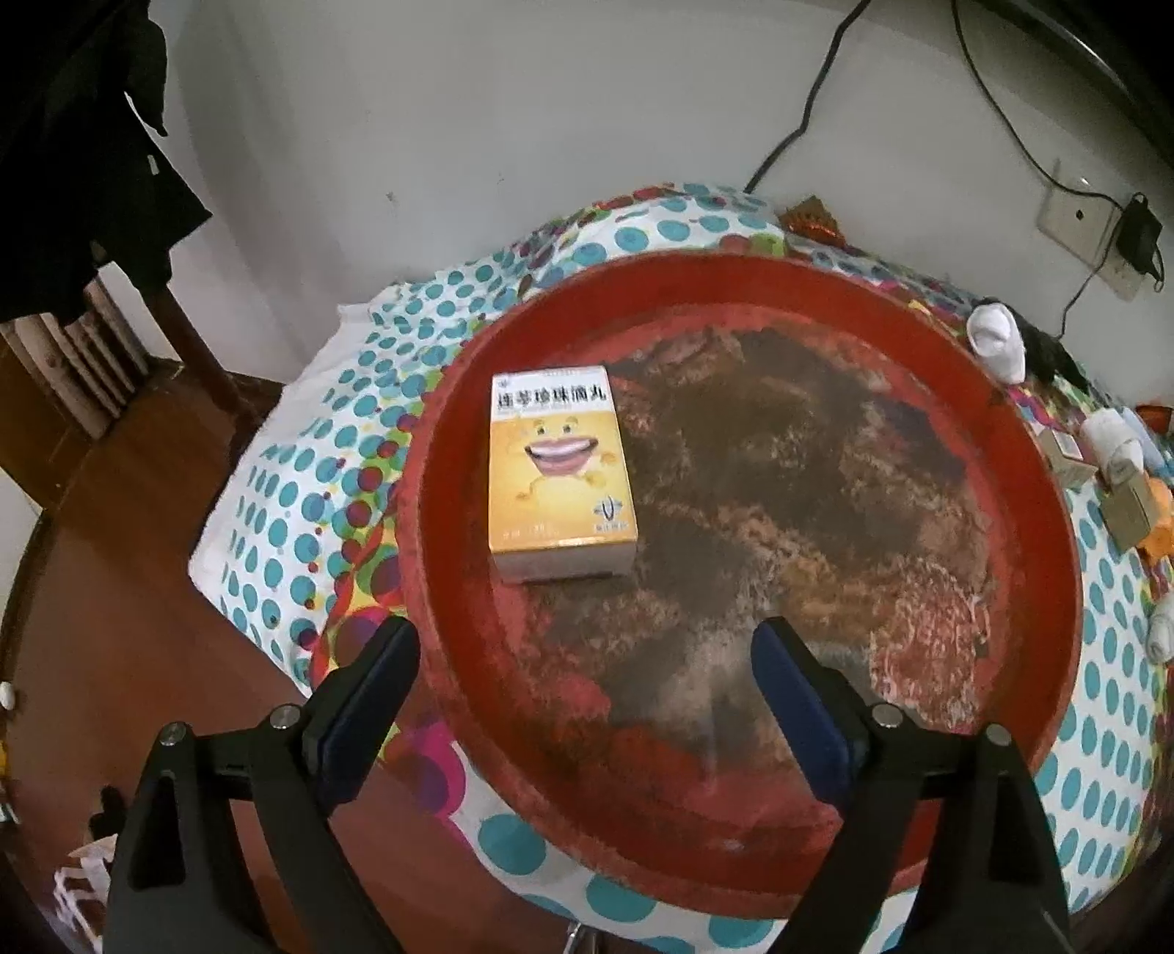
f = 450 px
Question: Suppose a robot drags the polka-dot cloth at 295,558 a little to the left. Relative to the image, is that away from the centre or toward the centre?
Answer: away from the centre

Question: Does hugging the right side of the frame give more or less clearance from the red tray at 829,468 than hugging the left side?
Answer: less

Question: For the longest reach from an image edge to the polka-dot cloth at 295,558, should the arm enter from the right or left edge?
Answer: right

